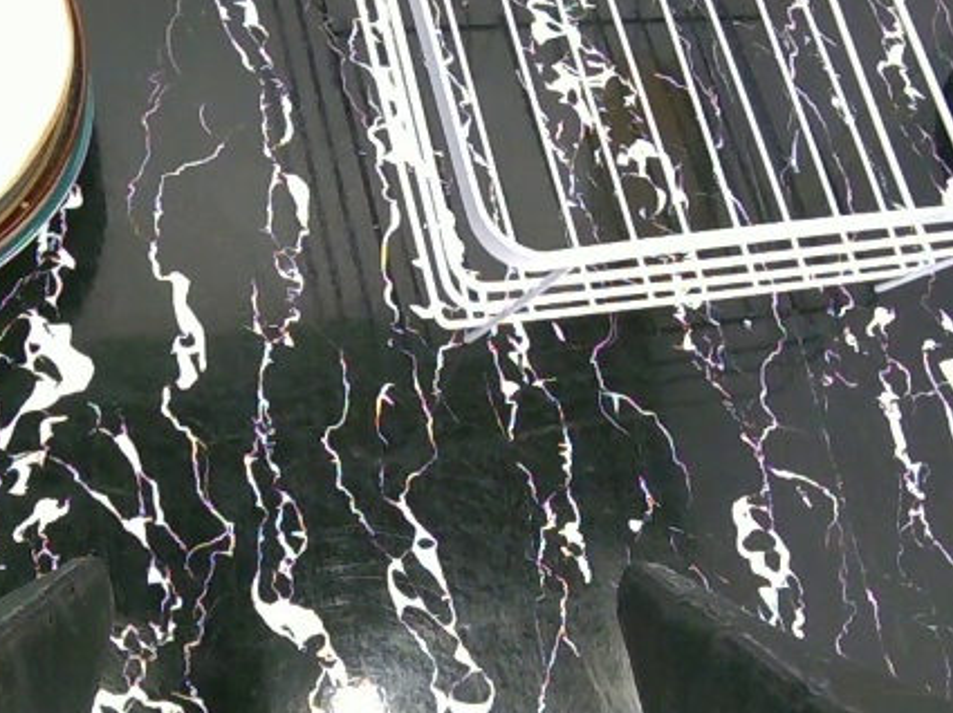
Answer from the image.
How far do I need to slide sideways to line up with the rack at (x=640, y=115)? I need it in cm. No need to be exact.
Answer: Right: 13 centimeters
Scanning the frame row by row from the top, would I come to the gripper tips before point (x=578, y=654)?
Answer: Yes
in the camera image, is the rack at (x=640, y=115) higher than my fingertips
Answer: Yes
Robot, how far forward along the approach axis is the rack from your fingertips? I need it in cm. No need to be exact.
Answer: Approximately 35 centimeters
